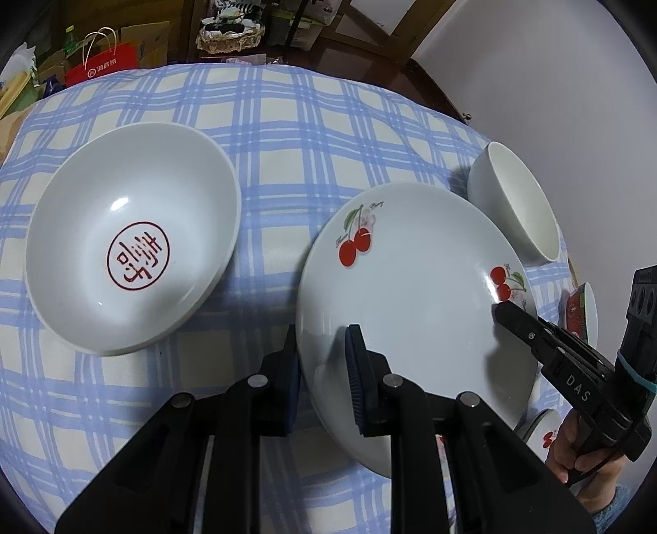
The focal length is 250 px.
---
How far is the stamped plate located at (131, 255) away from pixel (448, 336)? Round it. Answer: 21 centimeters
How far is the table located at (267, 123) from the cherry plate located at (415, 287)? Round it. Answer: 16 centimeters
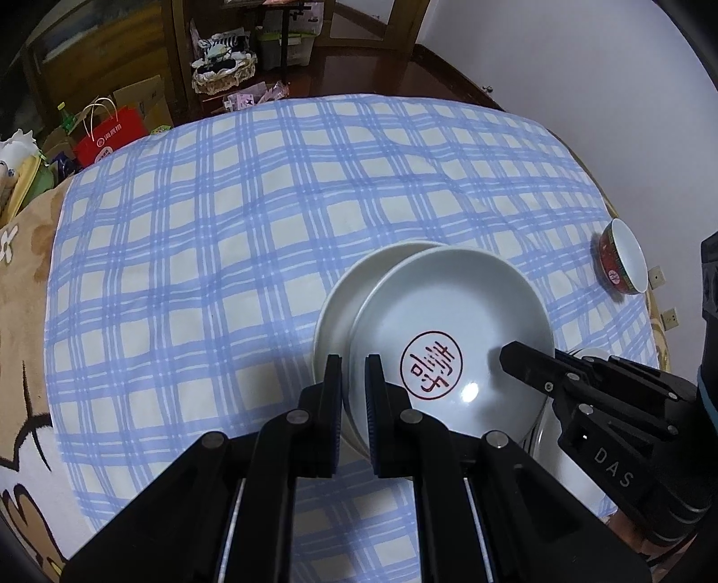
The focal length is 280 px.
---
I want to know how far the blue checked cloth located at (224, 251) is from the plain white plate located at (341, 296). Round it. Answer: 13 centimeters
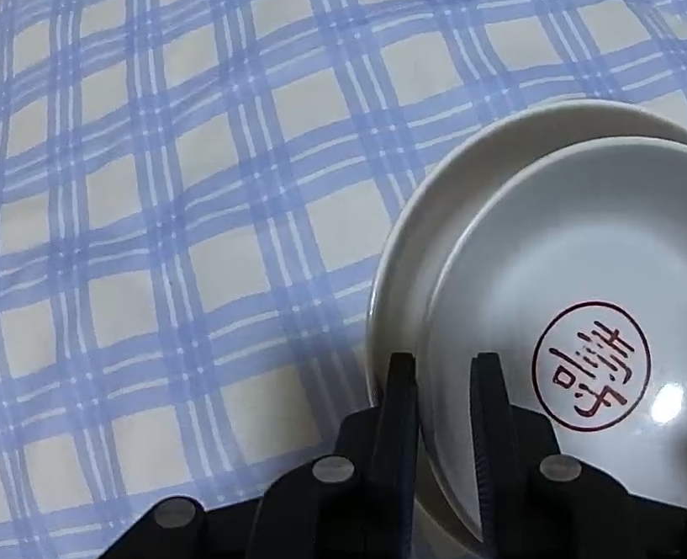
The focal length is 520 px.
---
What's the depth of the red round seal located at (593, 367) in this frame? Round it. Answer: 14 centimeters
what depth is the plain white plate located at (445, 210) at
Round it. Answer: 13 centimeters
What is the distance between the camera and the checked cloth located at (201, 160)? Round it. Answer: 21 centimeters
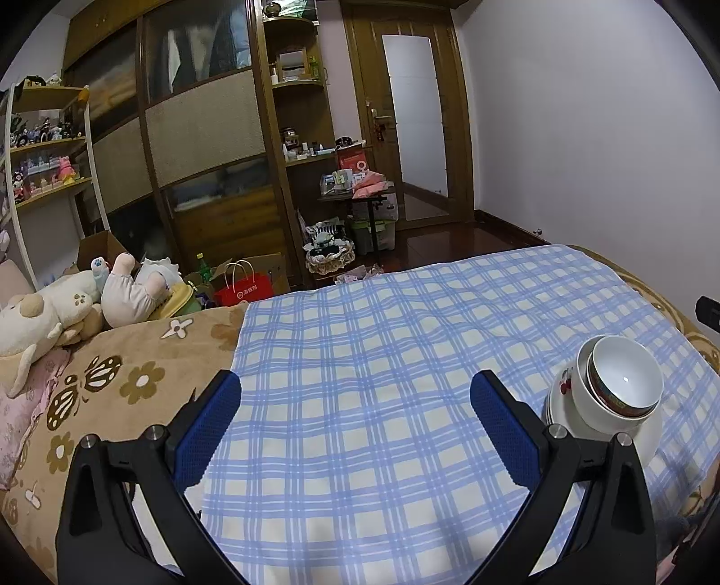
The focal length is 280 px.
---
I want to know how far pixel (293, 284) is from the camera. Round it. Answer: 157 centimeters
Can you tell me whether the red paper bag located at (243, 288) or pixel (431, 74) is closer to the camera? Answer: the red paper bag located at (243, 288)
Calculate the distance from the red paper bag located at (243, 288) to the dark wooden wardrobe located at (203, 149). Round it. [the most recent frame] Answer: 80 centimeters
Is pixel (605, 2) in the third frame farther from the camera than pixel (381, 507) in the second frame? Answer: yep
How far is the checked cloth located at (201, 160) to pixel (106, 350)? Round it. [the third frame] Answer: 9 centimeters
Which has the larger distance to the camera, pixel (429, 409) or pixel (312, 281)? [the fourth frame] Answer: pixel (312, 281)
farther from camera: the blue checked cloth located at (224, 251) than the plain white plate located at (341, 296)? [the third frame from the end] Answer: yep
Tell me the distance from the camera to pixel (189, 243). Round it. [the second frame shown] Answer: 21 centimeters
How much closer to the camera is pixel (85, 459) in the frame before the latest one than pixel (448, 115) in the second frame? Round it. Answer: 14 centimeters
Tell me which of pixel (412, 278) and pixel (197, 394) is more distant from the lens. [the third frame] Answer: pixel (197, 394)
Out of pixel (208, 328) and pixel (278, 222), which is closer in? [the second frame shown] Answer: pixel (208, 328)
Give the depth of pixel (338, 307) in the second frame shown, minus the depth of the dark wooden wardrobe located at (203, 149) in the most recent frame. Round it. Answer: -98 centimeters
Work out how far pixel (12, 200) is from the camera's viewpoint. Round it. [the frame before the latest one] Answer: 22 centimeters
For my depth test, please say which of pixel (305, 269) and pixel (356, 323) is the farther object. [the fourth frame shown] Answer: pixel (305, 269)
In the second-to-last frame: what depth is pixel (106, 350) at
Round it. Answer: 19 centimeters
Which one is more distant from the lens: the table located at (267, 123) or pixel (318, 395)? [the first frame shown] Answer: the table located at (267, 123)
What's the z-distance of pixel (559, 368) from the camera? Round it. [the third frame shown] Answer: 15 centimeters
